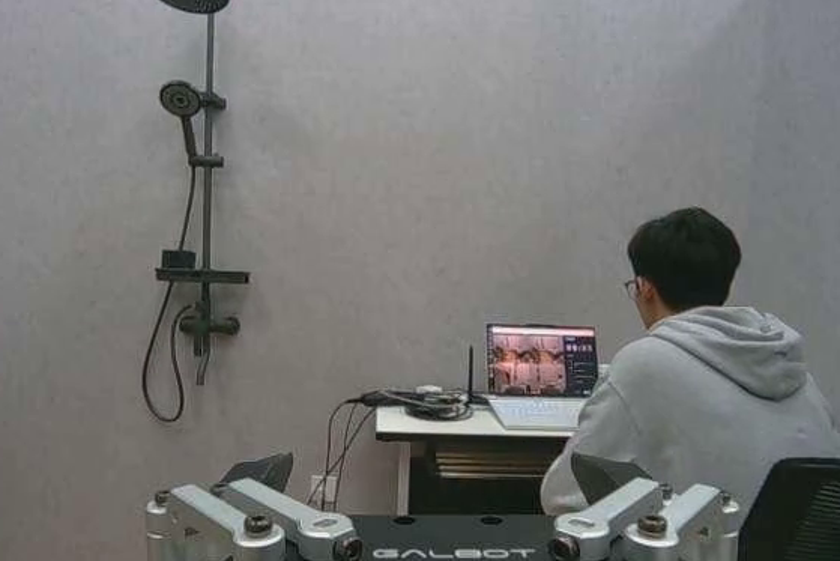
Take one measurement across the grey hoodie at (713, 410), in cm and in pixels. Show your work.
True span: about 41.4 cm
Endpoints: (582, 410), (828, 410)
Apparent span = 828 - 582 = 246 px
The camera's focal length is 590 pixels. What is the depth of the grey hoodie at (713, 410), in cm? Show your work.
Distance from the camera = focal length * true span / apparent span = 590 * 41.4 / 246 = 99.3 cm
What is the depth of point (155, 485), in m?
1.94
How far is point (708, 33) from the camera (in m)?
1.95
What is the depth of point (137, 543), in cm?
199.5
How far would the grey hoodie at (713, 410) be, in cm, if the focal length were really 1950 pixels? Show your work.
Distance from the camera = focal length * true span / apparent span = 1950 * 41.4 / 246 = 328.2 cm
